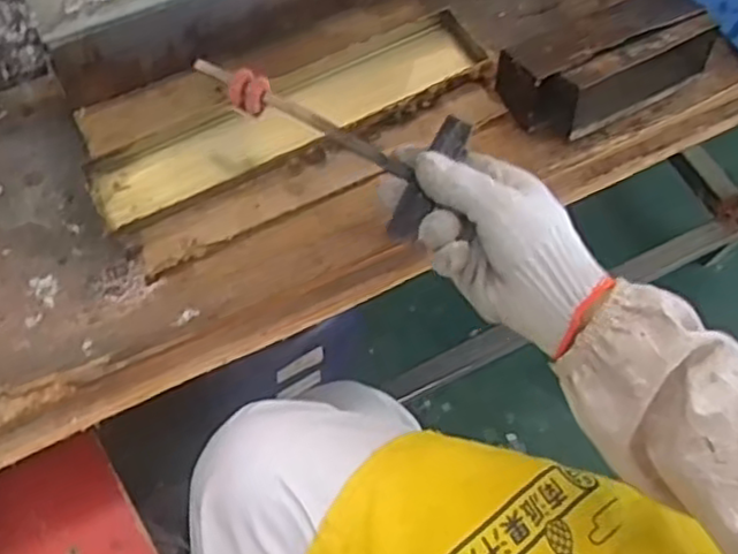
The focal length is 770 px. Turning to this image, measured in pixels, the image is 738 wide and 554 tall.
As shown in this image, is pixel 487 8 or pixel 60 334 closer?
pixel 60 334

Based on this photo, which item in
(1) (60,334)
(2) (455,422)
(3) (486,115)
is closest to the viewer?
(1) (60,334)

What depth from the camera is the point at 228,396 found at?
94.5 cm

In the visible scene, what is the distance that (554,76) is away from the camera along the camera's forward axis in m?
0.523

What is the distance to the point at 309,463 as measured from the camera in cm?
46.9

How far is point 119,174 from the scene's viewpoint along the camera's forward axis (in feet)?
1.718

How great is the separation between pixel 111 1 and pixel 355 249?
22.8 cm

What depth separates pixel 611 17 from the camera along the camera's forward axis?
1.830 ft

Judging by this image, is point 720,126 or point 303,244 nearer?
point 303,244

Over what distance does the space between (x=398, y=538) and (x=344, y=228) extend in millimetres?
200

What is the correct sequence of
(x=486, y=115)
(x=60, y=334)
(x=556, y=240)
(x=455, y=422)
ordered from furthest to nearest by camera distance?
(x=455, y=422) → (x=486, y=115) → (x=60, y=334) → (x=556, y=240)

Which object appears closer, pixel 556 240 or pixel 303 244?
pixel 556 240

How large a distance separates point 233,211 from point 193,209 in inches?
1.13

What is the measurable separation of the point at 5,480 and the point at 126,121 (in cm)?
26.6

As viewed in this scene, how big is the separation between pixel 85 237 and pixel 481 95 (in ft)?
0.984

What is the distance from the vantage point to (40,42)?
0.476 m

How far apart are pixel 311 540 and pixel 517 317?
0.587 feet

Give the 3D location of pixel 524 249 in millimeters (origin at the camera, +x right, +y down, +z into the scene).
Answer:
(84, -15, 429)

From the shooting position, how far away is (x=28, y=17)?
1.557ft

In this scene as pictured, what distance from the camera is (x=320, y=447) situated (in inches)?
18.81

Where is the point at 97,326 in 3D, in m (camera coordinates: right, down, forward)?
(-0.174, 0.031, 0.482)

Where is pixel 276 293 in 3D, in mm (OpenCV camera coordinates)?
(-62, 10, 506)

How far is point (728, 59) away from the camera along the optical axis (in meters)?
0.596
